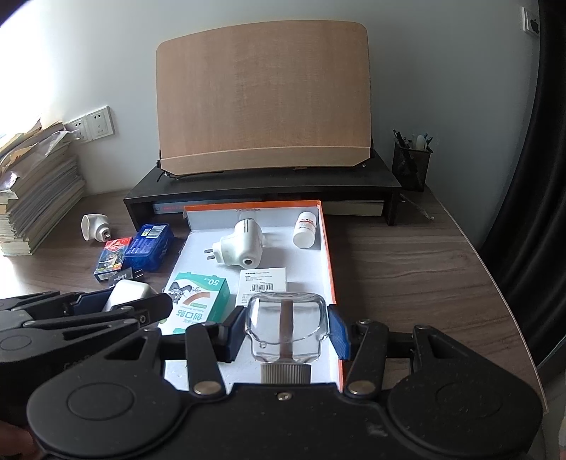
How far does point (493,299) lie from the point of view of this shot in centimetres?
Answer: 28.7
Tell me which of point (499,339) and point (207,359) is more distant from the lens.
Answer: point (499,339)
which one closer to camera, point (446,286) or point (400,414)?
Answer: point (400,414)
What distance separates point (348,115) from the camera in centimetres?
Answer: 39.9
